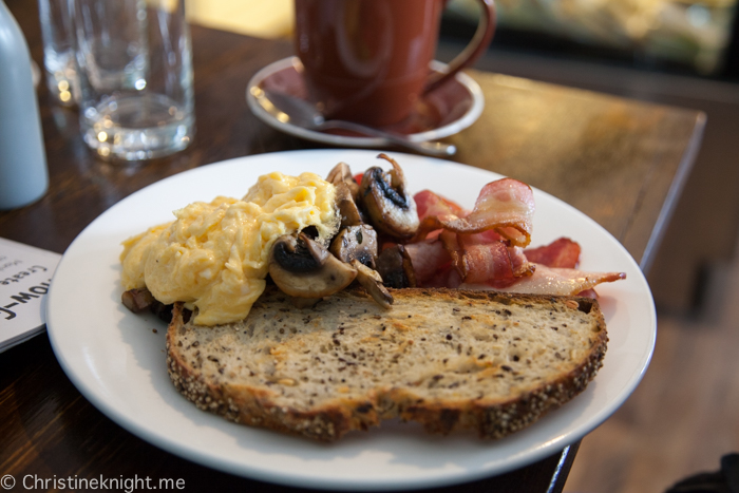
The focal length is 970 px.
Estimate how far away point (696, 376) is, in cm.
78.7
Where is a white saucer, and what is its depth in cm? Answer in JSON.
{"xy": [417, 127], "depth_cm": 62.0}
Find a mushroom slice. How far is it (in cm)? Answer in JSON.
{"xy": [307, 268], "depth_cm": 40.1}
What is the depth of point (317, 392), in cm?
37.6
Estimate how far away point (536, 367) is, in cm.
38.6
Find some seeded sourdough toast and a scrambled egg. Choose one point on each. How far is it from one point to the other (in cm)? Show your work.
Seeded sourdough toast: pixel (392, 362), depth ≈ 39.1 cm
Scrambled egg: pixel (226, 246), depth ≈ 40.3 cm
Gap in the image plane ≈ 8.3 cm
Depth gap = 40.3 - 39.1 = 1.2 cm
Straight-line distance = √(gap in the image plane² + depth gap²) = √(8.3² + 1.2²) = 8.4 cm
